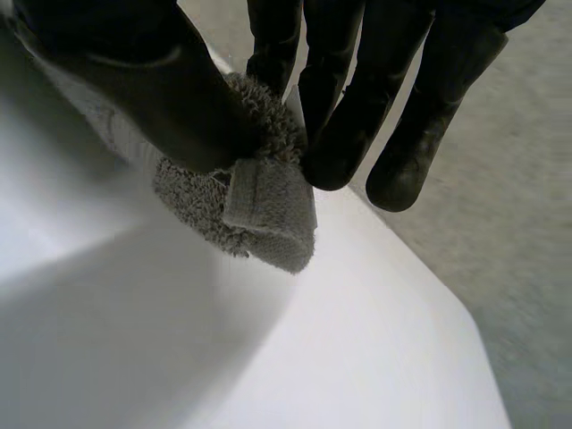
Give me the range from the camera to the point at (x=407, y=291).
A. 0.490 m
B. 0.231 m
A
Give me the depth of the point at (x=356, y=250).
A. 1.606 m
B. 0.876 m
C. 0.478 m
D. 2.944 m
C
What's the z-distance of the point at (x=571, y=282) from the camera?
A. 0.267 m
B. 0.564 m
C. 0.127 m
D. 1.191 m
B
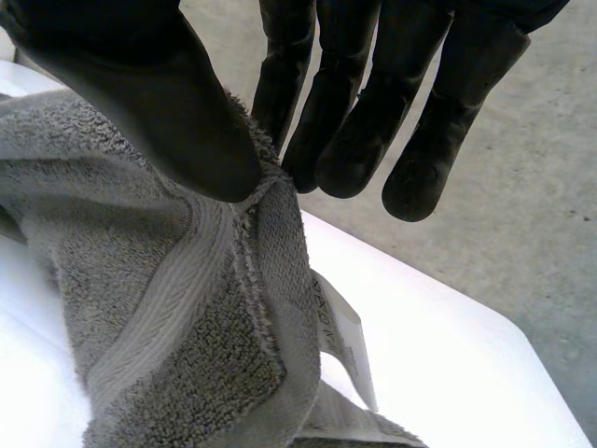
Give me the range from the camera to the point at (x=475, y=324).
A. 0.370 m
B. 0.562 m
B
Give me the depth of the point at (x=498, y=335).
A. 0.135 m
B. 0.554 m
C. 0.273 m
B
What's the z-distance of the point at (x=348, y=230) from the camera?
A. 0.709 m
B. 0.356 m
C. 0.178 m
A
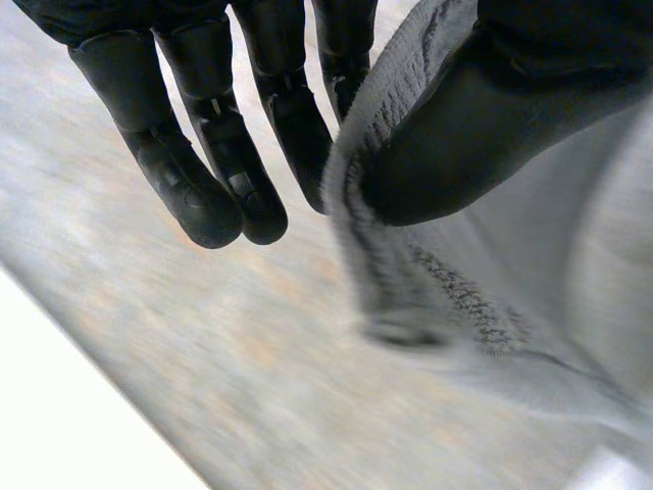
Give me the range from the camera to the point at (x=594, y=277).
A. 0.510 m
B. 0.240 m
C. 0.113 m
D. 1.083 m
A
Give me the depth of the towel at pixel (x=525, y=265).
A. 0.519 m
B. 1.020 m
C. 0.264 m
A
What's the z-distance of the point at (x=268, y=291) from the camera?
A. 0.359 m
B. 0.853 m
C. 0.233 m
D. 0.554 m
D
